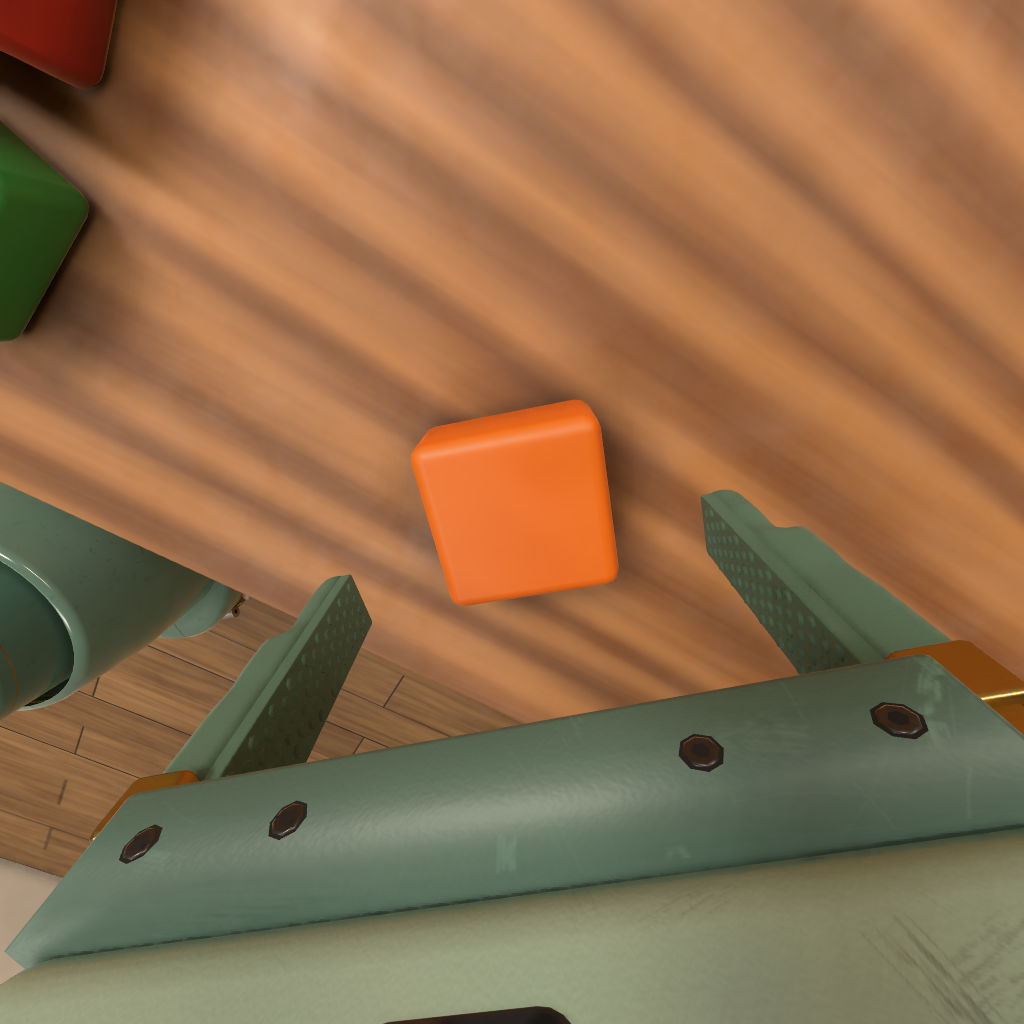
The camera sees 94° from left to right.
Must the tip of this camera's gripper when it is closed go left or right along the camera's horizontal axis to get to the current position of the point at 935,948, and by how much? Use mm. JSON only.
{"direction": "right", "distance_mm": 26}

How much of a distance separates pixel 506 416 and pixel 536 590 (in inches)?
3.54

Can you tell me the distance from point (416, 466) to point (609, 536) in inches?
3.87

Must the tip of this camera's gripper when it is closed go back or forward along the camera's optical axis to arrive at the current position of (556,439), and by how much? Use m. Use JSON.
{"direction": "forward", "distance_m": 0.061}

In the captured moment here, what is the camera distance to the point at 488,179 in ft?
0.712

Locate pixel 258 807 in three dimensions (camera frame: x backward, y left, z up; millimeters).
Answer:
(-62, 33, -38)

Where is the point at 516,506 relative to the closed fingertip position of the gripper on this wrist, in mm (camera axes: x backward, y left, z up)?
(-74, 2, 19)

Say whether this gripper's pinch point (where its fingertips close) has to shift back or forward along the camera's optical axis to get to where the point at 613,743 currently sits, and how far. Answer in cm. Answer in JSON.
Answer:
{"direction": "back", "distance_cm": 9.5}

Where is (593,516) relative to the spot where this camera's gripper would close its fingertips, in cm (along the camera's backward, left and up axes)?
(-7.5, -3.4, 1.4)

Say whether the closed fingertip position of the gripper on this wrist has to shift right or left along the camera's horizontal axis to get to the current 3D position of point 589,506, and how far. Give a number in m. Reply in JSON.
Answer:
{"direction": "right", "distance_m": 0.032}

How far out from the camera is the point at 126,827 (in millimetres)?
65

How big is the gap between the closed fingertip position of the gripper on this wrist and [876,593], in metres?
0.090

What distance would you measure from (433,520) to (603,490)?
3.24 inches

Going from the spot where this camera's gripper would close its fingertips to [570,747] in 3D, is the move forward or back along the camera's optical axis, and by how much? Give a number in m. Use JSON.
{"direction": "back", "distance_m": 0.094}

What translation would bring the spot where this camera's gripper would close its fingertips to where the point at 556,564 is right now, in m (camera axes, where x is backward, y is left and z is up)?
(-0.086, -0.018, -0.010)

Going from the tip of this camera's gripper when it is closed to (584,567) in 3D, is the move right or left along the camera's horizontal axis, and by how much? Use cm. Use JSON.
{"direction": "right", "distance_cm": 3.2}

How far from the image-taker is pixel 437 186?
21.8 cm

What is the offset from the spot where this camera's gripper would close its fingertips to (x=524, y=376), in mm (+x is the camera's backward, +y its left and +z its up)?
(-99, -2, 87)

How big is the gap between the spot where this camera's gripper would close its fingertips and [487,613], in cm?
16.7

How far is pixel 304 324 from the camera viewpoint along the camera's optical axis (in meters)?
0.243
